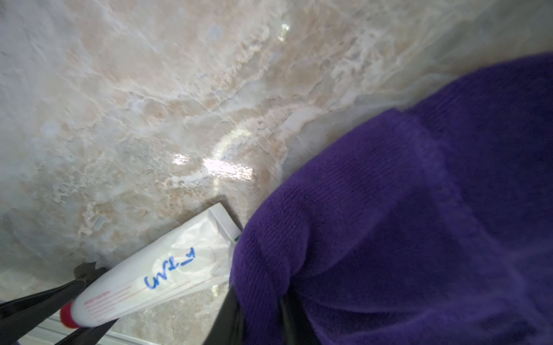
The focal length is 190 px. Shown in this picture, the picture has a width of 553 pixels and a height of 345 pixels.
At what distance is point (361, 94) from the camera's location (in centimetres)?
7.9

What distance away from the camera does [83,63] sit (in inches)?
3.60

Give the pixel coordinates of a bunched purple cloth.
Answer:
[419,209]

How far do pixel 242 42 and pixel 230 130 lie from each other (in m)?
0.035

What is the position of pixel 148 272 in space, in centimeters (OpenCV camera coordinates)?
(-7.3, 5.7, 11.9)

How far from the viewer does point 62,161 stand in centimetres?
11.9

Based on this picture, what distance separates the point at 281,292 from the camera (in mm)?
72

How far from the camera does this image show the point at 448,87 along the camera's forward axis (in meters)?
0.069

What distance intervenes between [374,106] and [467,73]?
0.031m

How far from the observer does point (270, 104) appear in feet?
0.283

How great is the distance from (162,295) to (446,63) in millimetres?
176

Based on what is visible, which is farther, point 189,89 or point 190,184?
point 190,184

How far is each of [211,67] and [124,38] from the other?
0.131 feet

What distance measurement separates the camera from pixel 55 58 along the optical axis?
0.092 meters

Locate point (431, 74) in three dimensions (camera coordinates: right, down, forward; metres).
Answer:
(0.062, -0.035, 0.072)

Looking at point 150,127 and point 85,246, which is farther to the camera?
point 85,246

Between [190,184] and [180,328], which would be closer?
[190,184]

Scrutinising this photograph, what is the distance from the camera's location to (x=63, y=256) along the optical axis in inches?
6.38
